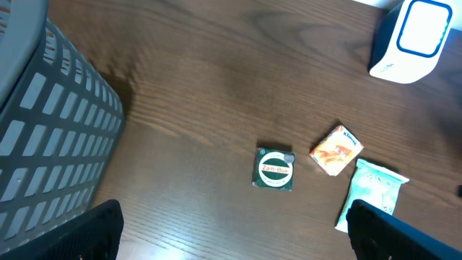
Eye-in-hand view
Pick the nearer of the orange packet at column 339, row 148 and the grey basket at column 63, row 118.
the grey basket

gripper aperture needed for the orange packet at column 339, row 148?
~5.4 cm

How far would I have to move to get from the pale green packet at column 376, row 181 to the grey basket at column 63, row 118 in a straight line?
~44.5 cm

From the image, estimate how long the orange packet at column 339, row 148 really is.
~7.6 cm

